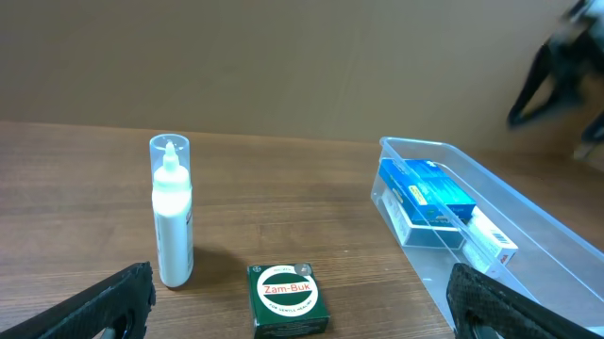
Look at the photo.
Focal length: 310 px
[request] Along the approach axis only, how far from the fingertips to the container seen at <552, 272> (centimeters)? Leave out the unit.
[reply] 17.2
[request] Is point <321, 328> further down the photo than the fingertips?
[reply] yes
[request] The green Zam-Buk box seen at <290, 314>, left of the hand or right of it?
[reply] left
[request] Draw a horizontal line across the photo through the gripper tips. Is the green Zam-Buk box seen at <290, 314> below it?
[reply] yes
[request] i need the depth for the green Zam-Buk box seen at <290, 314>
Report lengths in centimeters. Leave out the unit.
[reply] 25.6
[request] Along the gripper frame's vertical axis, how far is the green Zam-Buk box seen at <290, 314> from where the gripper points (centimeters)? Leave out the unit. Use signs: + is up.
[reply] -15.0
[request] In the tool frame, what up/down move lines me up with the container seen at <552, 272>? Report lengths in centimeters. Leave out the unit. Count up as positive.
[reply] -16.7
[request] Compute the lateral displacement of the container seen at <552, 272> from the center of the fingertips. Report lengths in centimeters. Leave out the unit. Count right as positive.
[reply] 26.6
